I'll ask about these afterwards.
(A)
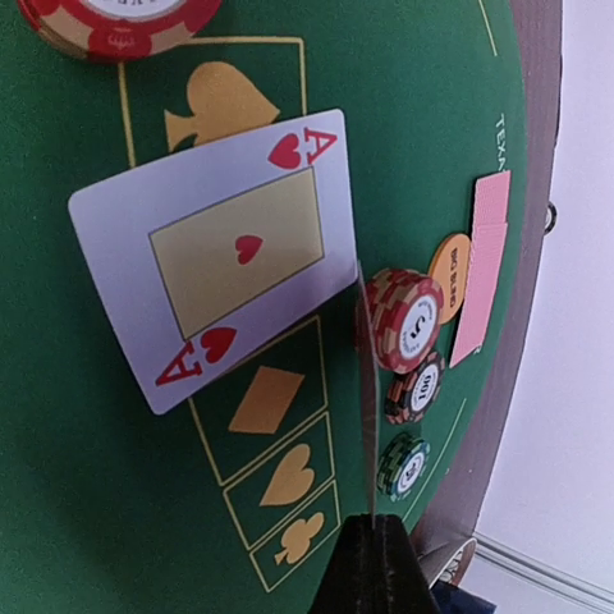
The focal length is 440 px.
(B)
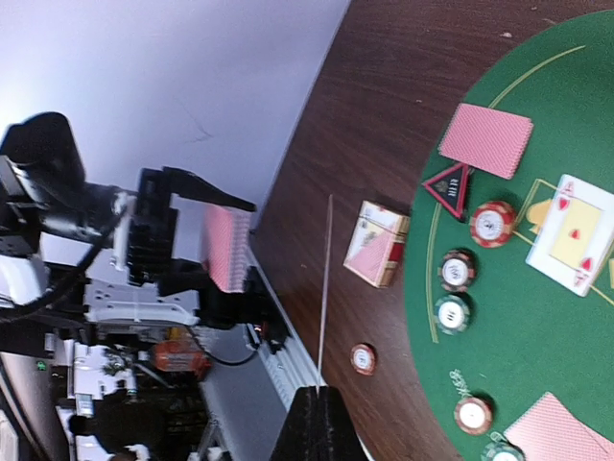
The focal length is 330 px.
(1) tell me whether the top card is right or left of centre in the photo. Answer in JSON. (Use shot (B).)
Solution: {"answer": "right"}
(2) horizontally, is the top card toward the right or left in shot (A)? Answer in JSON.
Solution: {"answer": "left"}
